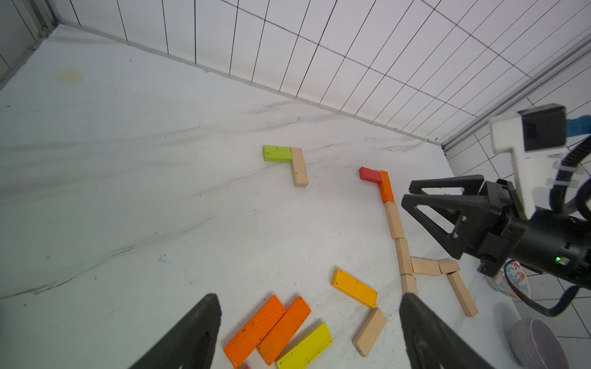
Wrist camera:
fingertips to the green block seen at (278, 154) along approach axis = 36 centimetres.
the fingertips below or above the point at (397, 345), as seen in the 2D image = Above.
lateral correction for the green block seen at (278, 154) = Left.
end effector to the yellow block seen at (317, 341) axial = 12 centimetres.
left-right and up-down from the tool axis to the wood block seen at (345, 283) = 7 centimetres to the right; 23 centimetres down.
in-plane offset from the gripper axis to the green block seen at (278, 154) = 6 centimetres to the left; 6 centimetres down.
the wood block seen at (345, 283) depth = 38 centimetres.
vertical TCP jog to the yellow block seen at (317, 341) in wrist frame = 26 centimetres down.
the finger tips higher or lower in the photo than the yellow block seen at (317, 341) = Higher.
